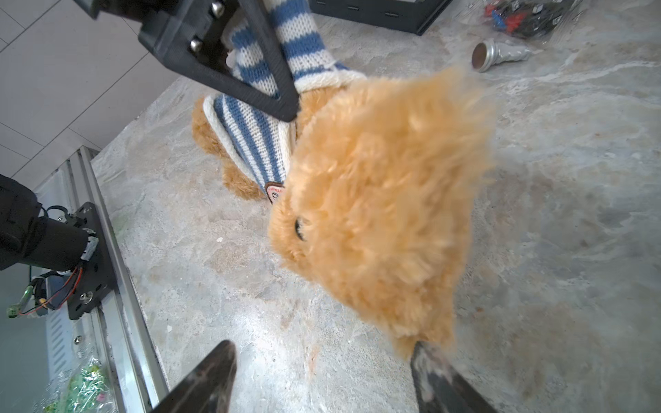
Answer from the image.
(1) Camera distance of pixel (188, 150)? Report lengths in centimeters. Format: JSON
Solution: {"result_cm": 40.2}
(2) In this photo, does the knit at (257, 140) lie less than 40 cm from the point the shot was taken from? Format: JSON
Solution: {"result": true}
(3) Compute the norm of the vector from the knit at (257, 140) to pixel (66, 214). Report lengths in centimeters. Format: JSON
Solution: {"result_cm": 44.2}
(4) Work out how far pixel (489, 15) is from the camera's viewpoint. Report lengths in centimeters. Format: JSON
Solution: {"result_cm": 29.8}
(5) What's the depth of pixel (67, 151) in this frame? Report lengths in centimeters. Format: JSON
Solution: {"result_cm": 52.6}
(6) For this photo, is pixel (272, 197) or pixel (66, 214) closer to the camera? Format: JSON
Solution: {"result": "pixel (272, 197)"}
